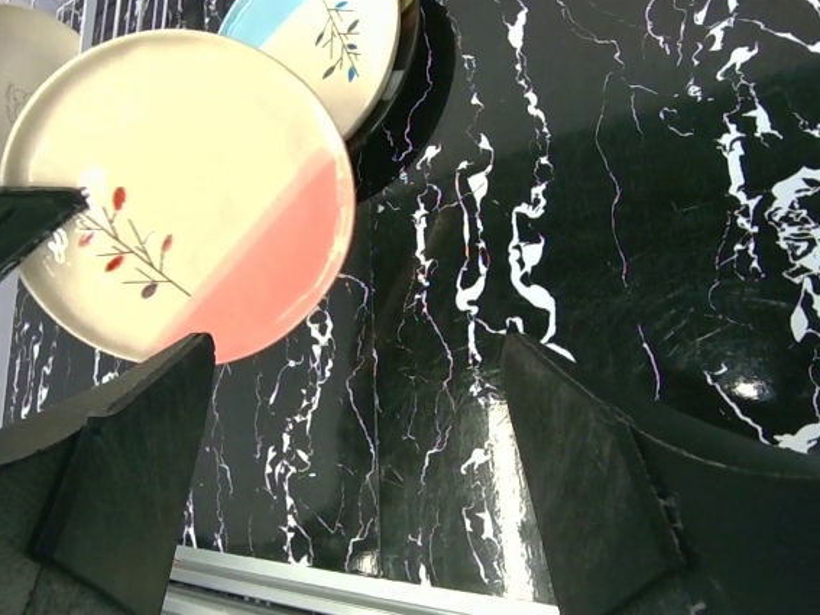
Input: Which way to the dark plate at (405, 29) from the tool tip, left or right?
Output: Right
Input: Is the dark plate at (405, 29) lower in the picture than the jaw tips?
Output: No
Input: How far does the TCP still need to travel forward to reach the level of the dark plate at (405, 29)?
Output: 12.3in
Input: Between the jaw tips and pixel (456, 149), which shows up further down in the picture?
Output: The jaw tips
